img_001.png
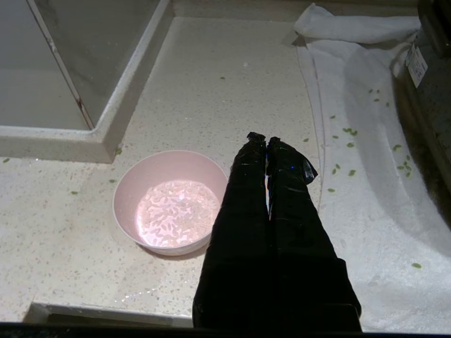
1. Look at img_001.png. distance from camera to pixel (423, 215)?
34.2 centimetres
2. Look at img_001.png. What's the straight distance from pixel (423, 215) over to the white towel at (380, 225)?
5.6 centimetres
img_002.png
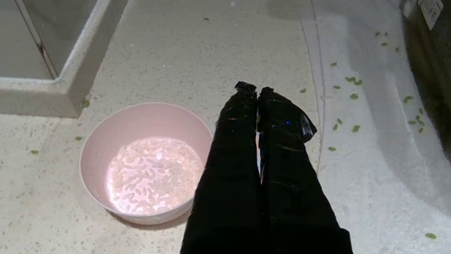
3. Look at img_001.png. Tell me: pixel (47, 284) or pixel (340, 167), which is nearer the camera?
pixel (47, 284)
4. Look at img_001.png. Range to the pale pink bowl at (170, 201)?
36.0 centimetres
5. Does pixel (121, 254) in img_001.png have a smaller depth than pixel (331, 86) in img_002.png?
yes
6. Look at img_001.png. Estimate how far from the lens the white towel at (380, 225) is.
33.5 centimetres
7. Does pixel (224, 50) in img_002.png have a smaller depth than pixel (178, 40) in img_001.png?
yes
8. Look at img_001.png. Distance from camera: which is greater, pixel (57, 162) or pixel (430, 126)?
pixel (57, 162)
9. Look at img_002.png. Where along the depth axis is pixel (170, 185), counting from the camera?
34.2 centimetres
